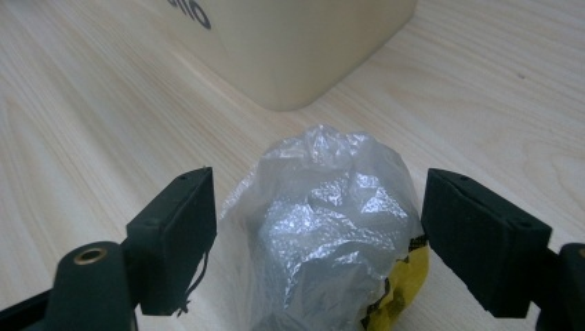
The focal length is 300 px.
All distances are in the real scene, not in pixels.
### Between the point at (544, 160) and the point at (68, 21), what's the distance?
35 cm

### Find how much deeper the point at (487, 168) is than the point at (449, 286) in this image.
2 cm

### Measured from the camera, is the point at (544, 160) farther than the point at (68, 21)?
nope

### What's the difference between how far the point at (302, 102) is and how far the point at (196, 283) is from the camera?
4 cm

### Please report the distance between the lens and the point at (440, 309).
12 cm

### What is the true 3D distance from the point at (487, 168) to the point at (449, 286)?
6 cm

